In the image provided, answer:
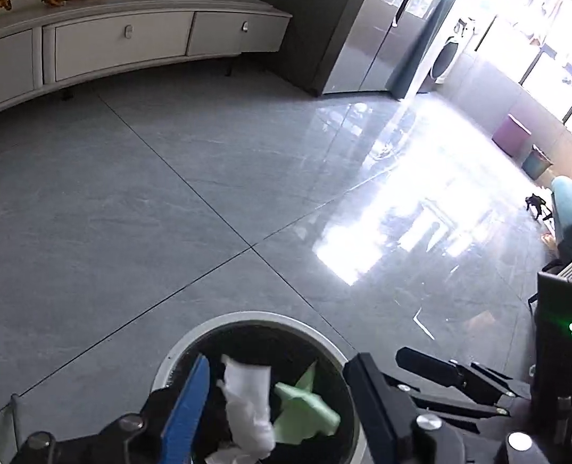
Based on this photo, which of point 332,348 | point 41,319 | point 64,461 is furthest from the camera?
point 41,319

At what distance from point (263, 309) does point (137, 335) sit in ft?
0.91

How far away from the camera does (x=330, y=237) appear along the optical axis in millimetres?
929

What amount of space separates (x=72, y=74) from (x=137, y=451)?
4.099ft

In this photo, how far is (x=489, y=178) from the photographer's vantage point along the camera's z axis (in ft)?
6.33

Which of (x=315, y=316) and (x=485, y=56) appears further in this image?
(x=485, y=56)

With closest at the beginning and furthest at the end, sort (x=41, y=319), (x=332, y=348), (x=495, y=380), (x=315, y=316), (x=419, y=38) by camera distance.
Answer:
1. (x=495, y=380)
2. (x=332, y=348)
3. (x=41, y=319)
4. (x=315, y=316)
5. (x=419, y=38)

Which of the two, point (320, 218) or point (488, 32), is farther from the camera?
point (488, 32)

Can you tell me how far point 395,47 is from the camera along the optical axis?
1740 mm

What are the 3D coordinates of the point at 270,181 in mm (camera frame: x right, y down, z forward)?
(-47, -158, 1012)

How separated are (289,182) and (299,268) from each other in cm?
33.9

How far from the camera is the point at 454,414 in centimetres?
13.8

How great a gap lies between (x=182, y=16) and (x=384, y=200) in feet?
3.50

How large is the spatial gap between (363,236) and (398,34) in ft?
4.78

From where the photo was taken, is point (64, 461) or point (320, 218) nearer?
point (64, 461)

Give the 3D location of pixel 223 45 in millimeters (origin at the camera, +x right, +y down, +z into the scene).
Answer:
(-275, -862, 1305)

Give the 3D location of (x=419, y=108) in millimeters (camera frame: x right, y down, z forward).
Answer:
(1043, -1008, 2314)

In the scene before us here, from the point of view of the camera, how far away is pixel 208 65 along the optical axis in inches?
59.68

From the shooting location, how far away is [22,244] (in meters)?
0.59

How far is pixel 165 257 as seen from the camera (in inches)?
27.79

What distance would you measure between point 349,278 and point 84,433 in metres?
0.72

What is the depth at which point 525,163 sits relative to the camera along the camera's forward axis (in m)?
2.67

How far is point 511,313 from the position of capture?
40.91 inches
